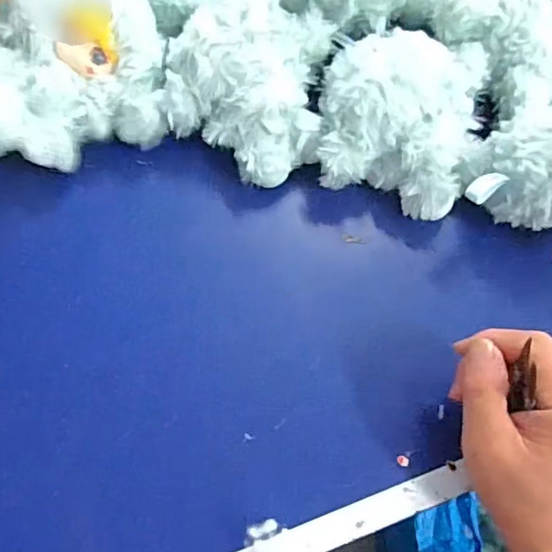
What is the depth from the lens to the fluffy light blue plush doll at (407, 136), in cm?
38.0
